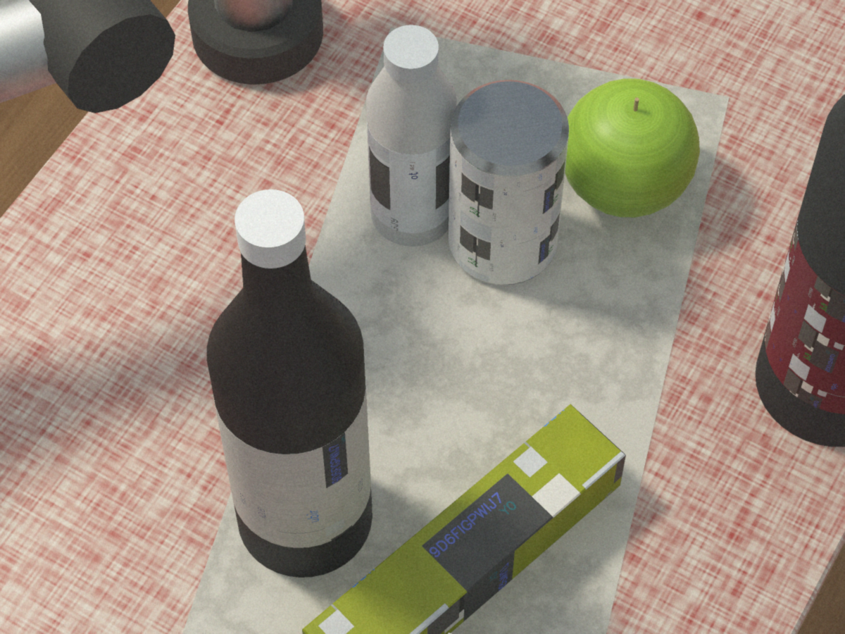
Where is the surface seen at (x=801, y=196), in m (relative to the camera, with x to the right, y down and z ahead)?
(0.234, -0.074, 1.245)

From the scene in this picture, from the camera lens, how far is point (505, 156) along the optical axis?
1.11 metres

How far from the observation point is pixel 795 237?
1052mm

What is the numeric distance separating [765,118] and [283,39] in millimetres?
307

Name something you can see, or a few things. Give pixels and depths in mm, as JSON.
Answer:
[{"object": "can", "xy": [506, 180], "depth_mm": 1113}]

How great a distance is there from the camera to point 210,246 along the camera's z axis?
122.7 centimetres

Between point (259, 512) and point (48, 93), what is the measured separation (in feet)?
4.56

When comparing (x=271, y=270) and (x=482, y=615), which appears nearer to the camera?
(x=271, y=270)

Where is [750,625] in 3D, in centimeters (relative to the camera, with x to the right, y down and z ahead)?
(17.9, 16.8, 110.1)

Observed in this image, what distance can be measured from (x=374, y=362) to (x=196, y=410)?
0.11m

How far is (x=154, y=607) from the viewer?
110.6cm

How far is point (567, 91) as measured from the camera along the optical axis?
4.218 ft

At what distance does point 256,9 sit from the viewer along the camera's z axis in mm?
1249

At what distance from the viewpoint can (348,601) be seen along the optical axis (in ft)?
3.49

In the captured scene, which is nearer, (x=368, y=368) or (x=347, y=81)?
(x=368, y=368)

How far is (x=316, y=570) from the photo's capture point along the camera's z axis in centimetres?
110.8

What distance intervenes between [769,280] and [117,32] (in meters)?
0.43
